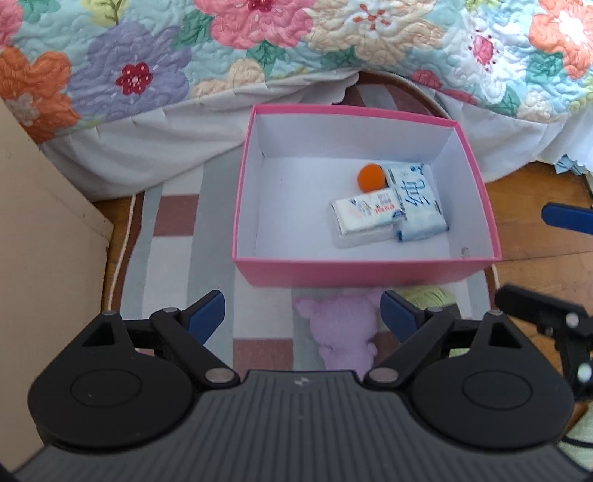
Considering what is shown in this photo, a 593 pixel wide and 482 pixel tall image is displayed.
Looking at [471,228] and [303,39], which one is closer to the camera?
[303,39]

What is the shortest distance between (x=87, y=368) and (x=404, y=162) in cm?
45.3

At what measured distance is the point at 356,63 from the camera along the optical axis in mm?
312

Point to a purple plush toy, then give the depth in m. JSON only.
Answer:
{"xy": [345, 331], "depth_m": 0.288}

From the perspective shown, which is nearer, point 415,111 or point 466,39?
point 466,39

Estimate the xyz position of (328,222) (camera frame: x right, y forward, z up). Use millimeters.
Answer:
(43, 377, 25)

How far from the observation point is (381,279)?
0.974 feet

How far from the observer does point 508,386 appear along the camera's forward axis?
44 mm

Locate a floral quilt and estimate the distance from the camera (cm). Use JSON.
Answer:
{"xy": [259, 39], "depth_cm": 29.1}

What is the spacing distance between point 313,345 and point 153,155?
34.1 centimetres

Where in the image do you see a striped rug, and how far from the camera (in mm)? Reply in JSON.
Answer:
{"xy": [173, 260], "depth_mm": 355}

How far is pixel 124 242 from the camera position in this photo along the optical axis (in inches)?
14.36

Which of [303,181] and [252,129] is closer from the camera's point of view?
[252,129]

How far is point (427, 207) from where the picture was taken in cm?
36.1

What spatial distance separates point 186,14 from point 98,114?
16.9 cm

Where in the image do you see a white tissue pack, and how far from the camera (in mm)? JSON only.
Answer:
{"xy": [366, 215], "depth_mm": 321}

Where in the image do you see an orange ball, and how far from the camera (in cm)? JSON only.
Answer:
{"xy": [371, 178], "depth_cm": 36.3}

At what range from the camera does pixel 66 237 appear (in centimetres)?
26.0

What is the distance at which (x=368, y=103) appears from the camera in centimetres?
41.9

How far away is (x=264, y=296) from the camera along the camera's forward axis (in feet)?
1.113

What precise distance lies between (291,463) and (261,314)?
30.2cm

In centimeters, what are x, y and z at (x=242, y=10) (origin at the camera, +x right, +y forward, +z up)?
(-6.8, 25.3, 28.4)

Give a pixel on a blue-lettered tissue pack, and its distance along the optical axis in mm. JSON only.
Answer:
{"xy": [418, 202], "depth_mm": 364}
